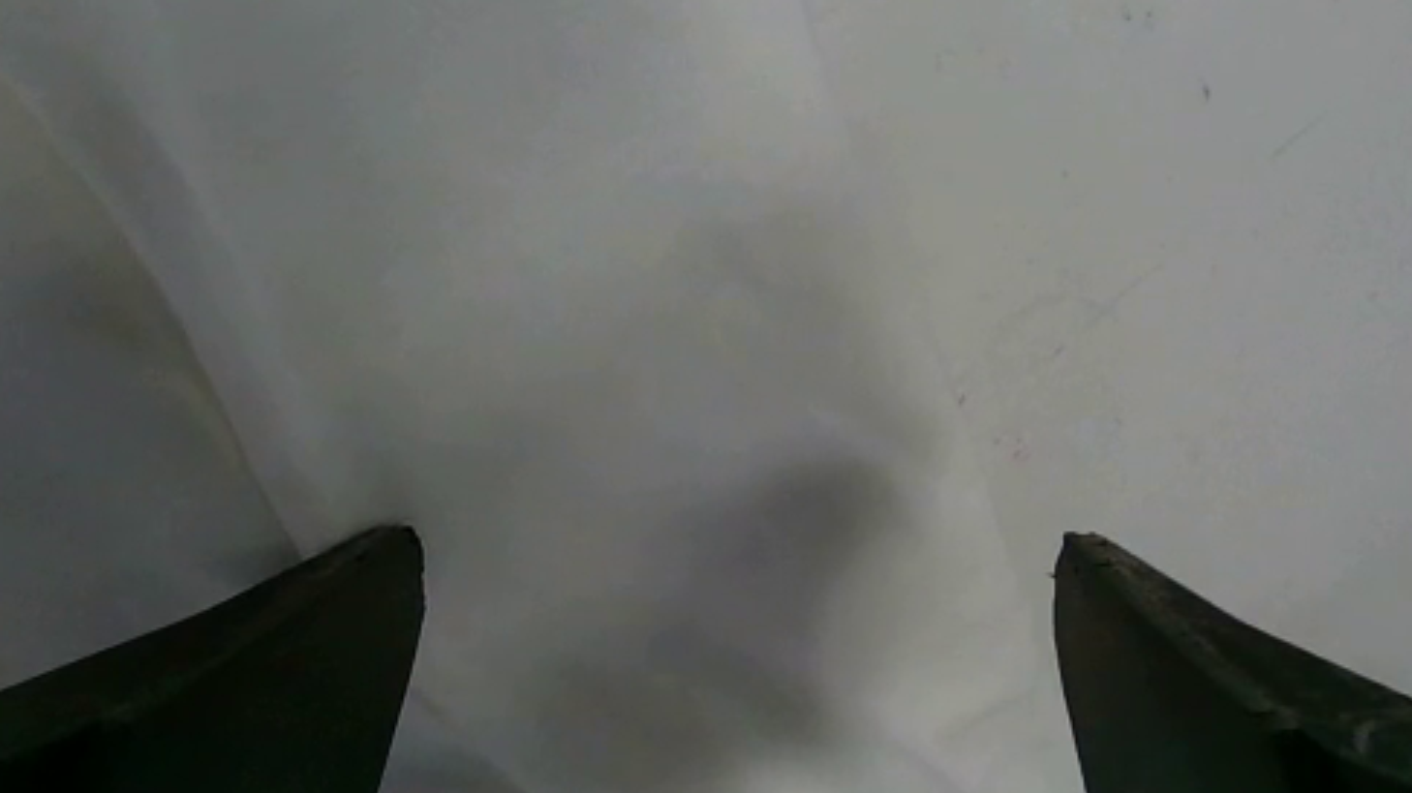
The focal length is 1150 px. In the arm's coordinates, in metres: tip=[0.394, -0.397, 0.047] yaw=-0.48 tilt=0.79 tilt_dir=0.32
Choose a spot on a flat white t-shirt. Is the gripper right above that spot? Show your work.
Flat white t-shirt: pixel (445, 155)
Going straight down, the gripper lands at: (623, 482)
Offset right in the picture: about -0.023 m
Offset up in the picture: about 0.051 m
Picture right, in the arm's axes = (cos(yaw), sin(yaw)) = (cos(-0.48), sin(-0.48)) = (0.887, -0.462)
Picture up, in the arm's axes = (-sin(yaw), cos(yaw)) = (0.462, 0.887)
Move = offset right * picture right + offset up * picture up = -0.023 * (0.887, -0.462) + 0.051 * (0.462, 0.887) = (0.003, 0.056) m
New position = tip + move = (0.394, -0.397) + (0.003, 0.056) = (0.397, -0.341) m
Distance to move = sqrt(0.003^2 + 0.056^2) = 0.056 m
Lined up (within 0.02 m)? 0.056 >= 0.02, so no
